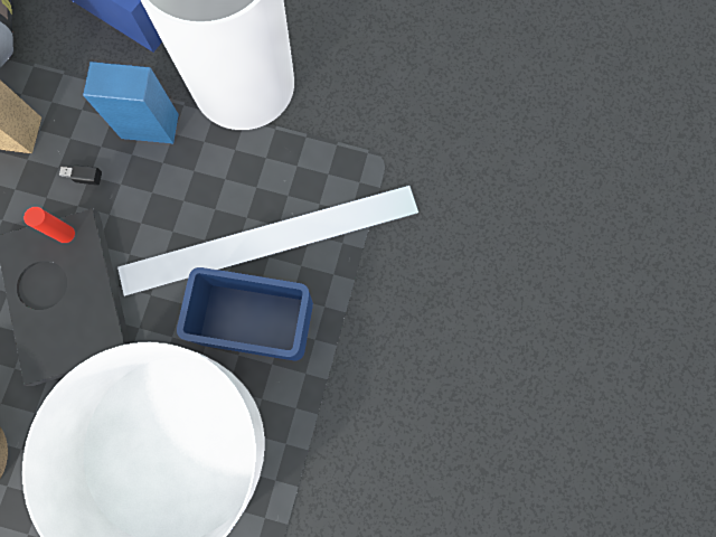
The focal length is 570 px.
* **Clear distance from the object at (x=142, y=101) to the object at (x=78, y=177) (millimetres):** 37
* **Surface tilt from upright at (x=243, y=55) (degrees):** 0
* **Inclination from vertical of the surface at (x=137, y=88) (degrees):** 90
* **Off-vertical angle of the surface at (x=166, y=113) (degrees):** 0
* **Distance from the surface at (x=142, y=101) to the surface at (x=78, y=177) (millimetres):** 115
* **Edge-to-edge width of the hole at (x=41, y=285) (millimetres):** 44
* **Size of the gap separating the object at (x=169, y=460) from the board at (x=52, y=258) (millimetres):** 11
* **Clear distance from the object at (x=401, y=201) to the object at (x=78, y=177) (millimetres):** 83
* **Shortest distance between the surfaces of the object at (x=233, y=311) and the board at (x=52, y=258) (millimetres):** 57
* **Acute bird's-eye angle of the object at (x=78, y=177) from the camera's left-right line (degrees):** 7
